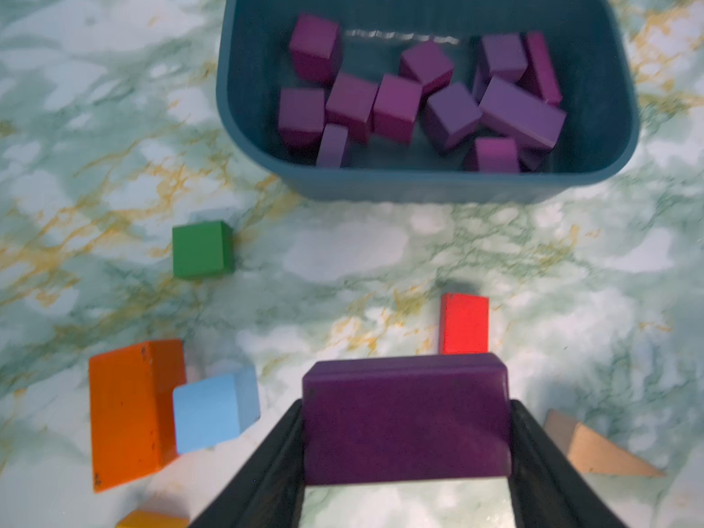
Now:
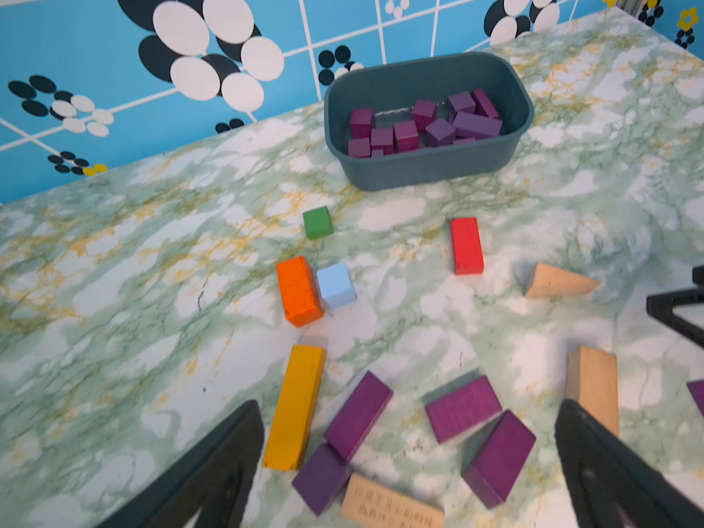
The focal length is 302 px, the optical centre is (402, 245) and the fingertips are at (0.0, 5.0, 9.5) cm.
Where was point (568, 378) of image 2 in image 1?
out of view
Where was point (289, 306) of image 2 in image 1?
[103, 468]
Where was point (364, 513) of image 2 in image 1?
out of view
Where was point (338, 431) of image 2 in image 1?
out of view
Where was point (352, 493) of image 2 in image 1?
out of view
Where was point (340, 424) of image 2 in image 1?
out of view
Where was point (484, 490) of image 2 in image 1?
out of view
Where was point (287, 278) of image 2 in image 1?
[108, 397]
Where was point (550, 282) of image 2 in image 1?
[592, 468]
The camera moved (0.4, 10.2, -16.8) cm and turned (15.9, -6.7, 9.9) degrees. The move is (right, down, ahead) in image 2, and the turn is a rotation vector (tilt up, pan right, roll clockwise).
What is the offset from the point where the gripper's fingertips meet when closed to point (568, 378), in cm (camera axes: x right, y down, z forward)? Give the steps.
In image 1: out of view, so can't triangulate
Depth by eye: about 26.7 cm
Right of the camera: about 14.7 cm
Down from the camera: about 11.1 cm
From the fingertips = (right, down, depth) - fingertips = (14.7, 11.1, 26.7) - (0.0, 5.0, 9.5) = (14.7, 6.1, 17.2) cm
Between the fingers? no
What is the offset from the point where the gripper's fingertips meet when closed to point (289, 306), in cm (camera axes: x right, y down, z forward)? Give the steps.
In image 1: (103, 468)
Lens distortion: small
Corrected for the turn = (103, 468) rotated by (-15.9, 6.7, -9.9) degrees = (143, 658)
Parallax in y = 658 - 306 = 352 px
Pixels from centre = 658 - 245 = 413 px
Depth = (focal length * move down - pixels from centre * move ahead) / parallax = (302 * 10.2 - 413 * (-16.8)) / 352 = (3080.4 - (-6938.4)) / 352 = 10018.8 / 352 = 28.5 cm
Right of the camera: about -10.7 cm
Down from the camera: about 5.5 cm
From the fingertips = (right, down, depth) - fingertips = (-10.7, 5.5, 28.5) - (0.0, 5.0, 9.5) = (-10.7, 0.5, 19.0) cm
Between the fingers? no
